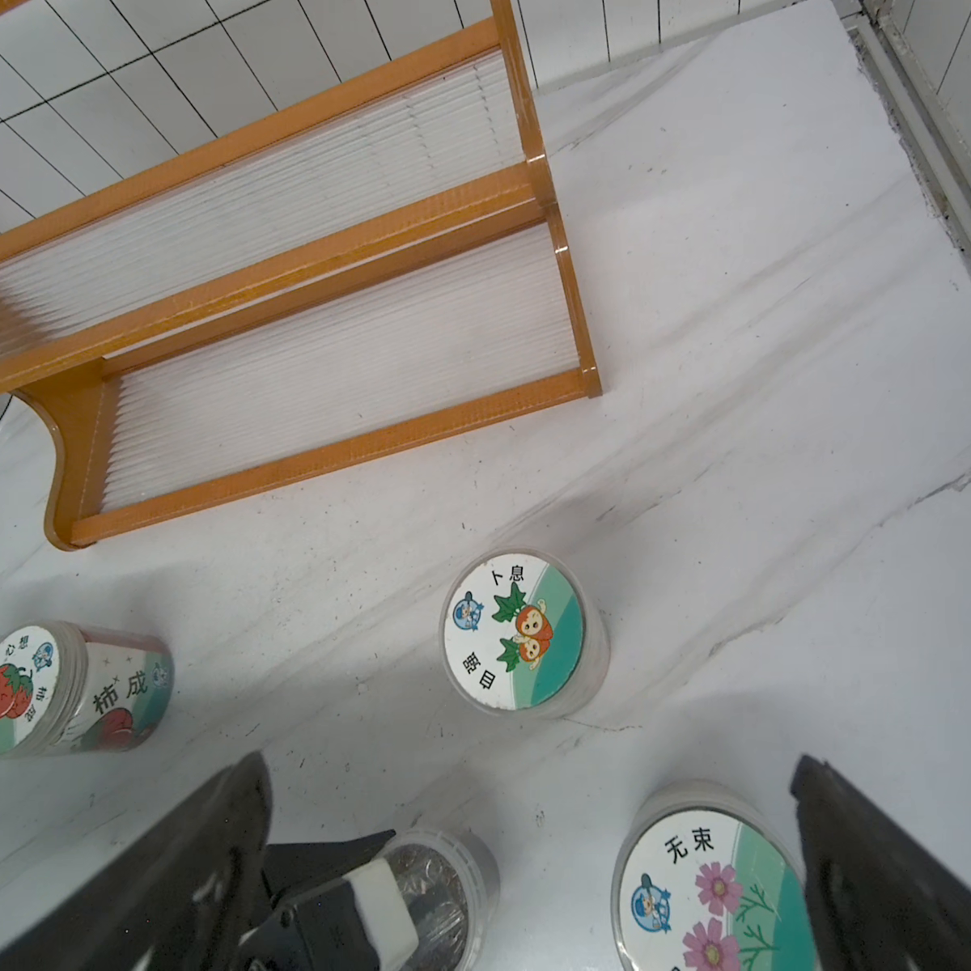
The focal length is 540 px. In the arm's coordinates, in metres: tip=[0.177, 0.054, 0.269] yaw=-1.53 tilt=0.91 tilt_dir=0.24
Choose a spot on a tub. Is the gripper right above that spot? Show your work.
Tub: pixel (443, 882)
Where the gripper would land: (635, 760)
Gap right in the picture ≈ -0.092 m
Gap up in the picture ≈ -0.051 m
Picture right, in the arm's axes = (cos(yaw), sin(yaw)) = (cos(-1.53), sin(-1.53)) = (0.041, -0.999)
Picture up, in the arm's axes = (-sin(yaw), cos(yaw)) = (0.999, 0.041)
Move = gap right × picture right + gap up × picture up = -0.092 × (0.041, -0.999) + (-0.051) × (0.999, 0.041) = (-0.055, 0.090) m
New position = tip + move = (0.177, 0.054) + (-0.055, 0.090) = (0.122, 0.144) m
Length of the move = √((-0.055)² + 0.090²) = 0.105 m
Lined up (within 0.02 m)? 0.105 ≥ 0.02, so no
